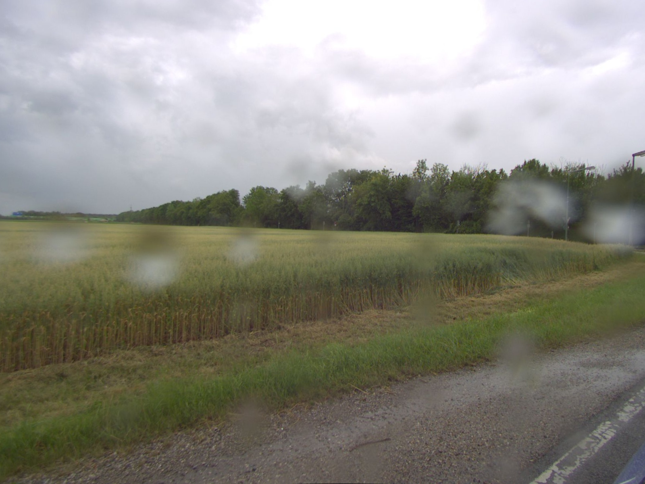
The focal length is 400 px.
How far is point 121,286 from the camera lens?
5.74m

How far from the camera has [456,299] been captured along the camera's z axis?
9.41 meters

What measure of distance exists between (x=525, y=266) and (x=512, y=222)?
2016 inches

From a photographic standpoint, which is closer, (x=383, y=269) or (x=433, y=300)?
(x=383, y=269)

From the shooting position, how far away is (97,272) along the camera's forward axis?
6511 mm

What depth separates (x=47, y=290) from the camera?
533 centimetres

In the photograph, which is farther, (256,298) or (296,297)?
(296,297)

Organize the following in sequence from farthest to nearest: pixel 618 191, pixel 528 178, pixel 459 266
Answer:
pixel 528 178 > pixel 618 191 > pixel 459 266

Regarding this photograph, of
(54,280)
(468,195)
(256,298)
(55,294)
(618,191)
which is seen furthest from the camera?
(468,195)

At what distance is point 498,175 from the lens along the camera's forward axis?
6451 cm

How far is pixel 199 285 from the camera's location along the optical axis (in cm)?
658

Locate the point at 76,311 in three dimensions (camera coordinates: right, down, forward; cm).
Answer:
(-329, 90, 555)

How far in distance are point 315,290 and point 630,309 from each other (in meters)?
5.81

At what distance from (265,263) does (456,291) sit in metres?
5.15

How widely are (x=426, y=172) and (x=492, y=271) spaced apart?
70.0 metres

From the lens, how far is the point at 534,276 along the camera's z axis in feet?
43.8

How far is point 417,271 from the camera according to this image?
9.66 m

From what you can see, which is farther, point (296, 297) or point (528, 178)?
point (528, 178)

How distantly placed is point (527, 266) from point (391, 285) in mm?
7647

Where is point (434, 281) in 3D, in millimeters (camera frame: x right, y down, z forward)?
(2701, 926, 9538)

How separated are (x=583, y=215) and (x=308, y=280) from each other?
57.1 meters

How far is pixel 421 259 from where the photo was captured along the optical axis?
10.6 metres

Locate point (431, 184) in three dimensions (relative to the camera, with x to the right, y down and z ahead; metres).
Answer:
(20.24, -10.29, 72.98)
